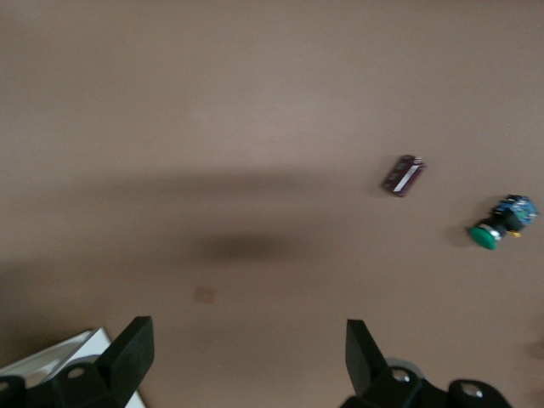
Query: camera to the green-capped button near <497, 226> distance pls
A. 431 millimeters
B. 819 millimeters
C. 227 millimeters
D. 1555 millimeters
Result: A
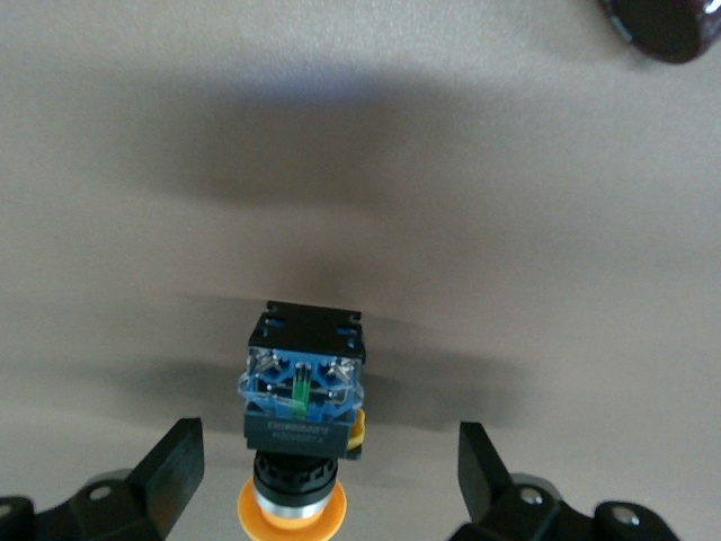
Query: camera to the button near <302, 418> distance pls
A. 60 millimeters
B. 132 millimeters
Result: B
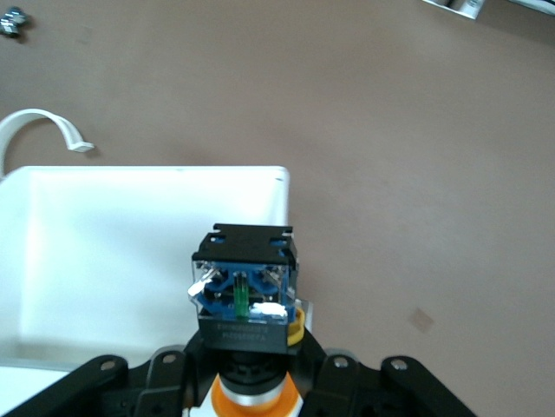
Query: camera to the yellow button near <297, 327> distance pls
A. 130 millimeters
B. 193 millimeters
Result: A
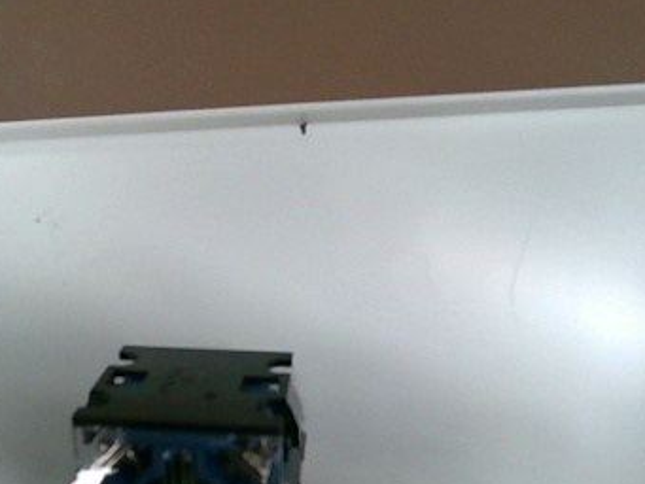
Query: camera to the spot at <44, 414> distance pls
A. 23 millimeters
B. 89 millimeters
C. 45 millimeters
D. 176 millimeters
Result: D
